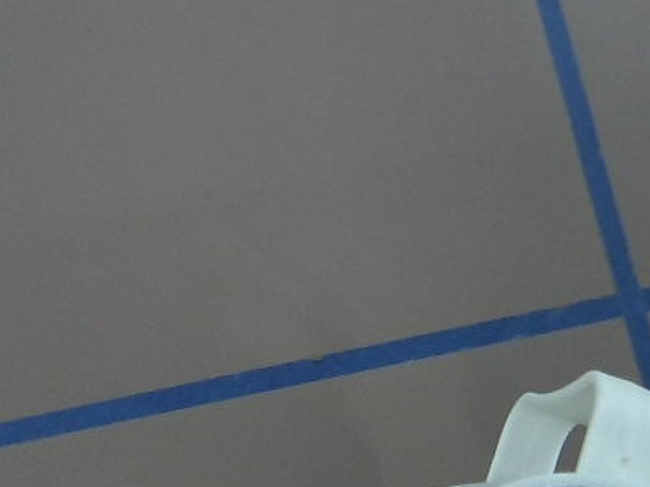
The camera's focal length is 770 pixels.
how far away is point (631, 106) from the camera in this shot Answer: approx. 334 mm
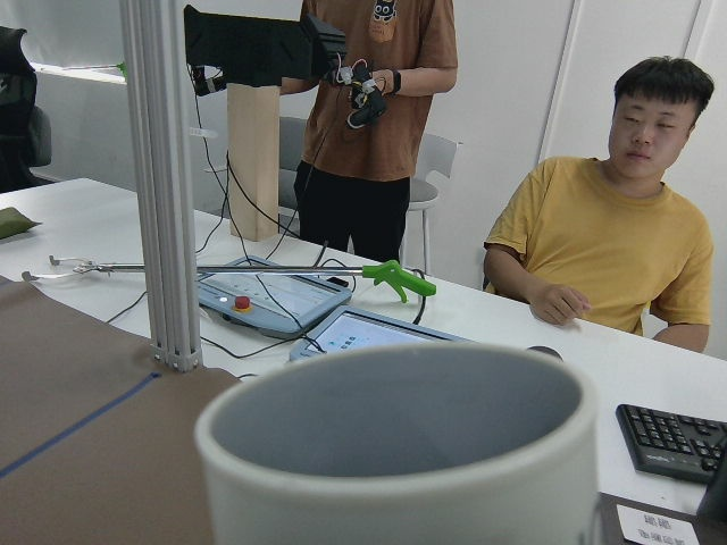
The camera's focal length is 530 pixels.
how far away is point (273, 170) from the camera in this shot Answer: approx. 1384 mm
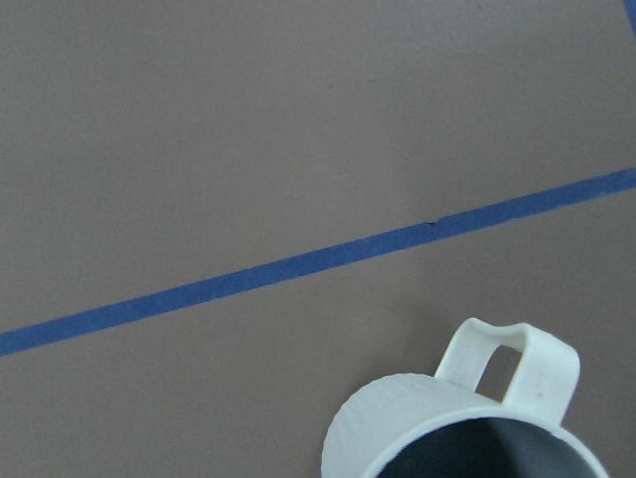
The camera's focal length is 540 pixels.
how far away is point (612, 208) from the camera in this shot Answer: approx. 259 mm
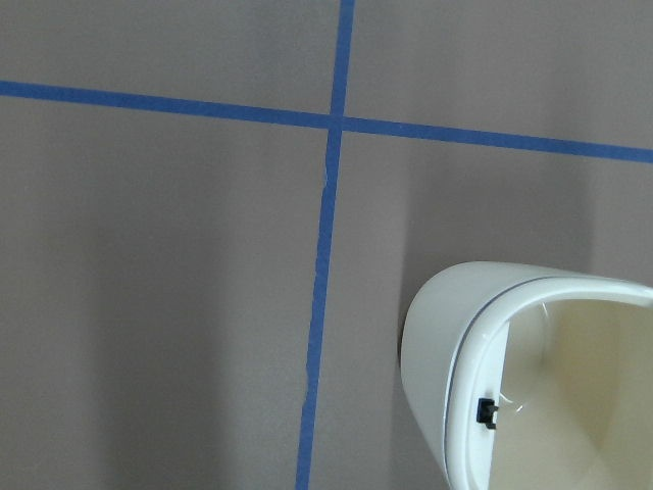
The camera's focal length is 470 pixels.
how far away is point (447, 118) from the camera in this shot Answer: approx. 341 mm
